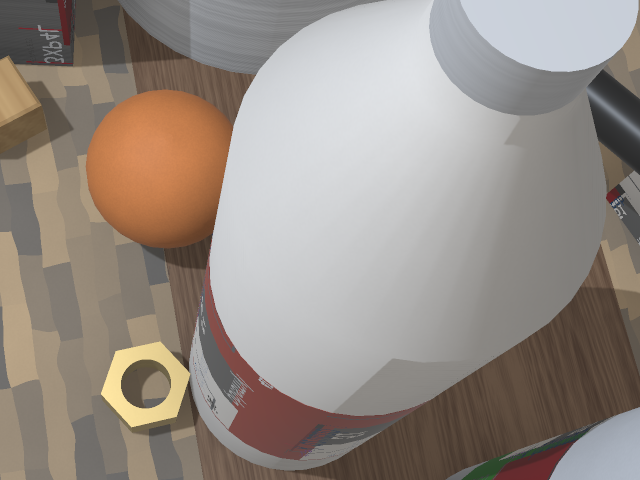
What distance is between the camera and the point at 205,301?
323 millimetres

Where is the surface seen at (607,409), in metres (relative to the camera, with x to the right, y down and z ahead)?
(0.130, 0.077, 0.472)

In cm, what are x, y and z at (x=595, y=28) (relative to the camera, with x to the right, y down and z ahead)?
(4.3, -3.3, 16.2)

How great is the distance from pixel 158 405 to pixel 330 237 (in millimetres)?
236

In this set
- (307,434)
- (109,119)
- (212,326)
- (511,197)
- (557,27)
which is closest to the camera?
(557,27)

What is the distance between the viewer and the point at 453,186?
189mm

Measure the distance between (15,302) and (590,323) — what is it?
0.851 ft

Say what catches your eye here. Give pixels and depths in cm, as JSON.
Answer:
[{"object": "nut", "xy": [133, 362], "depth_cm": 42.8}]

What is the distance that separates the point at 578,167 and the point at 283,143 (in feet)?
0.194

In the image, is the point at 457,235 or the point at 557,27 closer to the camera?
the point at 557,27

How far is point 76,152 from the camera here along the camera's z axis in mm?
470

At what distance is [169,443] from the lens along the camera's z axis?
0.437 m

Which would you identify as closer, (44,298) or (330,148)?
(330,148)

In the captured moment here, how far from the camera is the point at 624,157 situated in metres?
0.392

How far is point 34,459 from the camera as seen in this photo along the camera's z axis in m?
0.427

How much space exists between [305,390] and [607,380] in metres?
0.241

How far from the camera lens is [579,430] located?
32.0 centimetres

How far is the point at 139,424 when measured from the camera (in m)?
0.420
